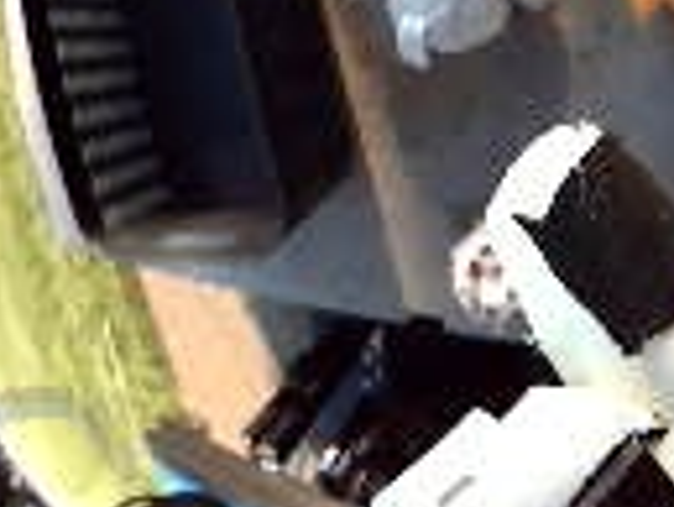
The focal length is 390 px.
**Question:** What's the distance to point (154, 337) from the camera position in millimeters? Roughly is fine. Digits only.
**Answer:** 1858

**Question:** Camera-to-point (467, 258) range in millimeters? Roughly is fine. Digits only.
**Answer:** 306

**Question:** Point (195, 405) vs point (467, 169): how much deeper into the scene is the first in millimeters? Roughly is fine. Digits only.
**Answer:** 1631

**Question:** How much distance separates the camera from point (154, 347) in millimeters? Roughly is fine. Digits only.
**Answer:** 1900

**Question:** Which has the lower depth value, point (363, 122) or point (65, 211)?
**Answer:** point (363, 122)

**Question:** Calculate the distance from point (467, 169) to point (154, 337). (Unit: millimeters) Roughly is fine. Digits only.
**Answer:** 1899

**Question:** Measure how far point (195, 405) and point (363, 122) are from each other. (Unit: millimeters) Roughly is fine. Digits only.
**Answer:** 2006

